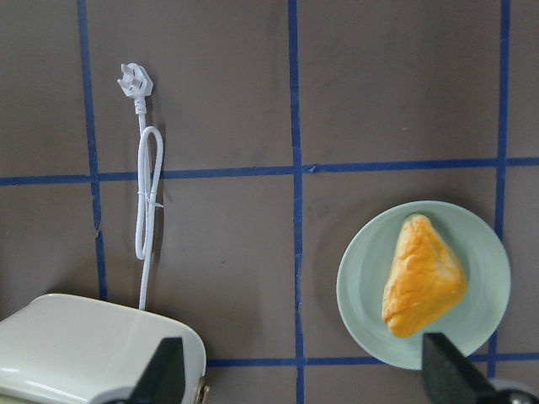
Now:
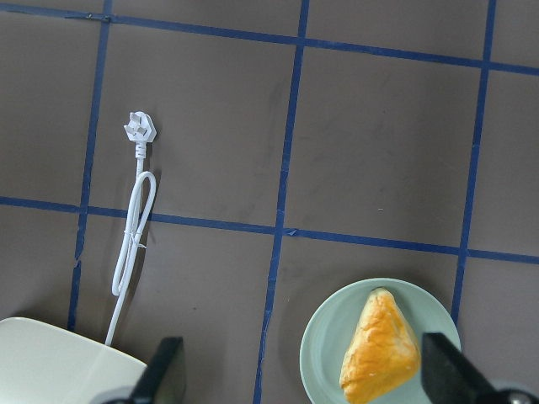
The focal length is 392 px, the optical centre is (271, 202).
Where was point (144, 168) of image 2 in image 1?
[147, 124]
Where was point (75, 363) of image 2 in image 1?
[111, 328]
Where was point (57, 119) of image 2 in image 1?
[49, 88]
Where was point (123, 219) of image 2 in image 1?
[135, 181]
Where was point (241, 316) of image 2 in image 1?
[271, 262]
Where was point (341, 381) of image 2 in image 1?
[384, 315]
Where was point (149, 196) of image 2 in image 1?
[157, 153]
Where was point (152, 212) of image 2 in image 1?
[164, 170]
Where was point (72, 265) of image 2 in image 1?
[94, 236]
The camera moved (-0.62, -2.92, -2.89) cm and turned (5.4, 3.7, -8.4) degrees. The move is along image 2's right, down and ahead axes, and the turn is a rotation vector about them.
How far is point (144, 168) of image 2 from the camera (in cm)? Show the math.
Match in image 1: (147, 124)
Lens distortion: small
With the camera's turn undone = (147, 124) rotated by (-5.4, -3.7, 8.4) degrees = (131, 141)
Parallax in y = 141 − 168 = -27 px
Pixels from centre = 141 − 202 = -61 px
Depth = (focal length × move down − pixels from centre × move ahead) ÷ parallax = (392 × (-2.92) − (-61) × (-2.89)) ÷ (-27) = (-1144.64 − 176.29) ÷ (-27) = -1320.93 ÷ (-27) = 48.9 cm
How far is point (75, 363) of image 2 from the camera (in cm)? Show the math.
Match in image 1: (111, 328)
Lens distortion: small
With the camera's turn undone = (111, 328) rotated by (-5.4, -3.7, 8.4) degrees = (54, 346)
Parallax in x = 54 − 75 = -21 px
Pixels from centre = 54 − 271 = -217 px
Depth = (focal length × move right − pixels from centre × move ahead) ÷ parallax = (392 × (-0.62) − (-217) × (-2.89)) ÷ (-21) = (-243.04 − 627.13) ÷ (-21) = -870.17 ÷ (-21) = 41.4 cm
